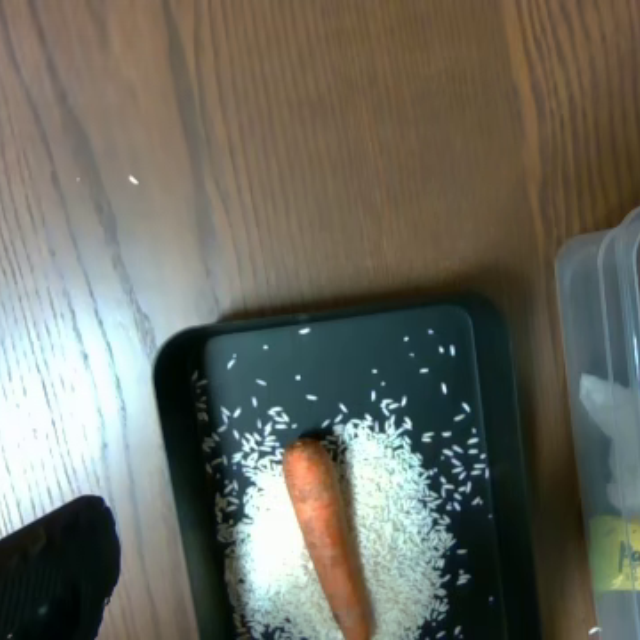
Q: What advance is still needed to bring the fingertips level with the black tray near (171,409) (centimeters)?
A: 19.2
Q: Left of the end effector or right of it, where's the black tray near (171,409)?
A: left
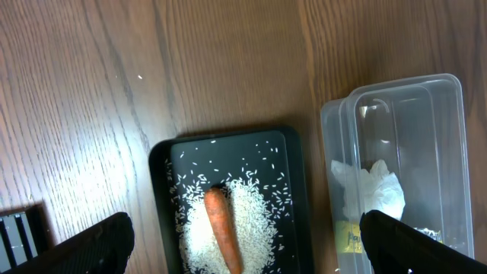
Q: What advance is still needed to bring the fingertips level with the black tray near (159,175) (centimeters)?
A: 19.7
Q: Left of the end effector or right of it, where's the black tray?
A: left
